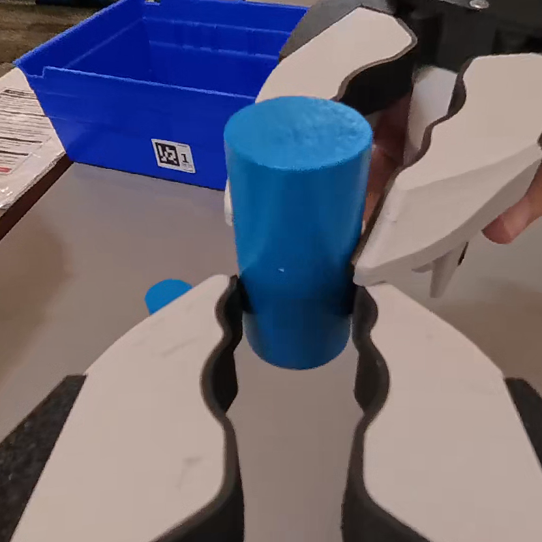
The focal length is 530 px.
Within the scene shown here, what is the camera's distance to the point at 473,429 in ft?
0.256

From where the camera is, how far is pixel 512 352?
0.356 metres

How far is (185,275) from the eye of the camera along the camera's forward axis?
1.435ft

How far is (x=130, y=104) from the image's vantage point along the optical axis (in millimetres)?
489

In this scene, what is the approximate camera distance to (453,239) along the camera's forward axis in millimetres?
123
